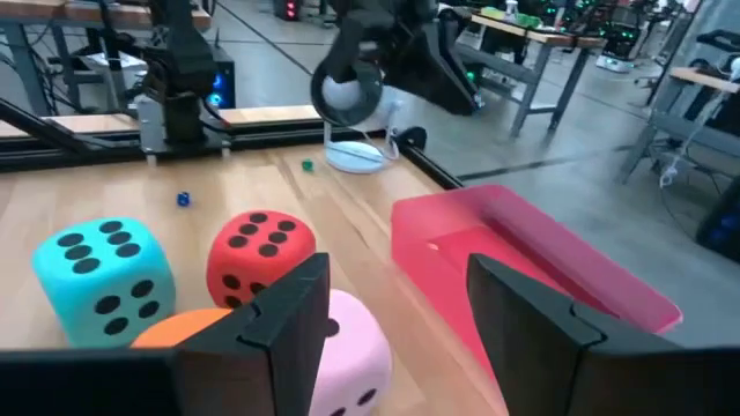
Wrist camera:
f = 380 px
**Which side of the fingers is the red die at [266, 242] on, and how far over (centimetres)?**
10.1 cm left.

**According to the camera on the gripper, do we move up or down to point at the pink die at [355, 368]?**
Down.

**how far is the red die at [266, 242] in front of gripper along the direction its pointing
(in centimetres)**
20.2 cm.

**How far is the pink die at [355, 368] displaced sideways from the gripper fingers (centimetres)?**
1.9 cm left.

